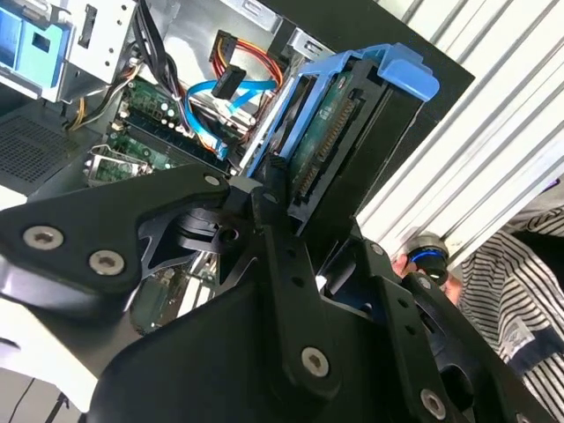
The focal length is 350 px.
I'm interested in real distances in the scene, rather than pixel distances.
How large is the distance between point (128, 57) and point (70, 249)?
334mm

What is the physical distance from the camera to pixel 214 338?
67 mm

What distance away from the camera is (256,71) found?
39.6 centimetres

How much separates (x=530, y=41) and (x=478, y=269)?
53.1cm

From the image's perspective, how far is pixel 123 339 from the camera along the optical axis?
6.6 cm

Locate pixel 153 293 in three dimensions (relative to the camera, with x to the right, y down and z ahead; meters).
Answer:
(-0.179, 0.118, 0.493)

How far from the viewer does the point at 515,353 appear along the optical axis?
0.573 meters

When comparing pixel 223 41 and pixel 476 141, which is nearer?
pixel 223 41

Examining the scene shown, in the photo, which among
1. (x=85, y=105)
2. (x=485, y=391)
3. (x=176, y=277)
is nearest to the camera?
(x=485, y=391)

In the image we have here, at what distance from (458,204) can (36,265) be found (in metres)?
0.519

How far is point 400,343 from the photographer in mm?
77

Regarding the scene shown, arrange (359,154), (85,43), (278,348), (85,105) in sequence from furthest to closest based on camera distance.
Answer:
(85,105) > (85,43) > (359,154) > (278,348)

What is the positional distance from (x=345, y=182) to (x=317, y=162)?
1.3 centimetres

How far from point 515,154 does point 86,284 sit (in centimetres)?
51.5

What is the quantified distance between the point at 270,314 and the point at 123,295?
29 mm

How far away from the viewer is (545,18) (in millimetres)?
361

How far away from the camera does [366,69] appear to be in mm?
111

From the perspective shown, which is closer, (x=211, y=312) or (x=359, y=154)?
(x=211, y=312)

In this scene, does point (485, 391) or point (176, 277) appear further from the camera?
point (176, 277)

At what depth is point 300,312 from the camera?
7.3 centimetres

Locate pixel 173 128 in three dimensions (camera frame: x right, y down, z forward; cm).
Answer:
(-12.7, -9.7, 41.3)

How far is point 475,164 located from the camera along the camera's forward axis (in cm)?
45.3

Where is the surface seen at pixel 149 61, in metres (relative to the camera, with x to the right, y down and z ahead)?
(-0.119, -0.135, 0.315)
